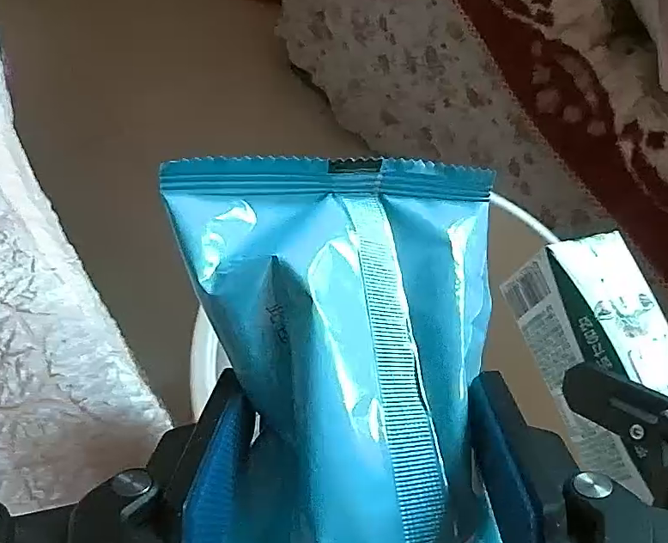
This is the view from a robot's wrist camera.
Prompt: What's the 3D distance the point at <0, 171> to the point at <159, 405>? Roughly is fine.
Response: 0.11 meters

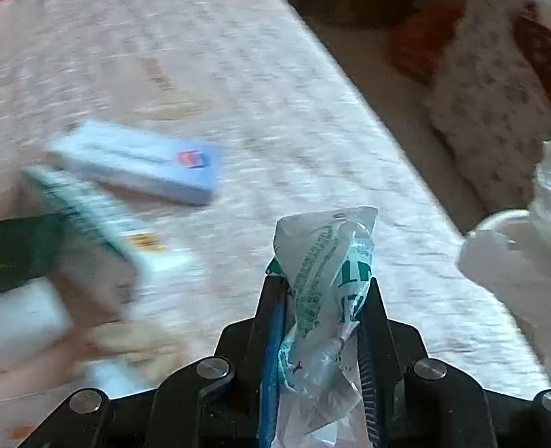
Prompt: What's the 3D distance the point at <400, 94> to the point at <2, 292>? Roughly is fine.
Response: 1.17 meters

